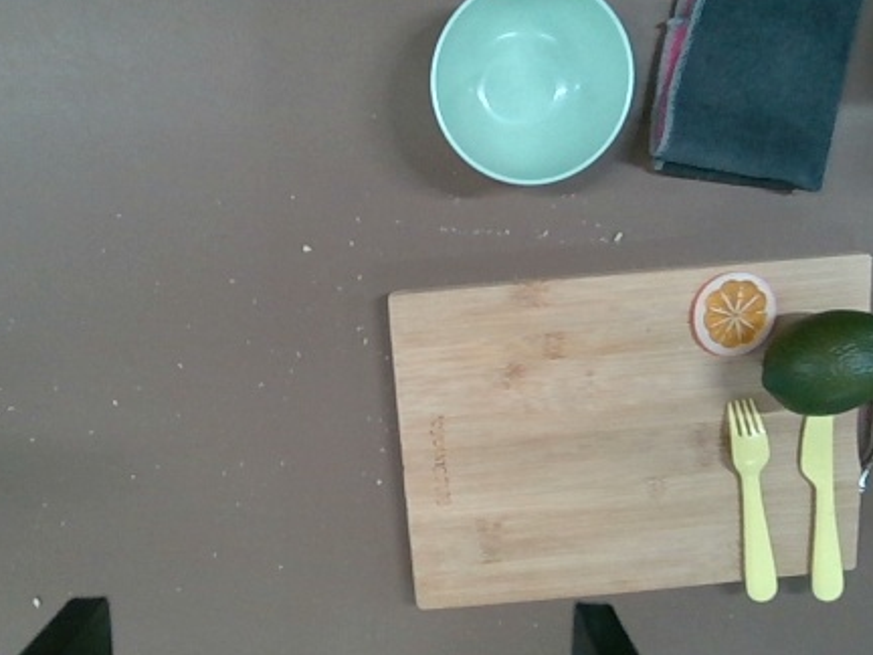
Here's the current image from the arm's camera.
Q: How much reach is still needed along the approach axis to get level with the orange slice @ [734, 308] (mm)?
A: 369 mm
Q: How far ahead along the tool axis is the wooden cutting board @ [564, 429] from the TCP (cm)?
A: 38 cm
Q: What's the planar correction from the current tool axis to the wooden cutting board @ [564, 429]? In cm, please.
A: 13 cm right; 5 cm down
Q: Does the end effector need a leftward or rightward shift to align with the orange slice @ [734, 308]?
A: Right
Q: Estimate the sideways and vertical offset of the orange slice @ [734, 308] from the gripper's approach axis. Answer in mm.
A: 240 mm right; 36 mm up
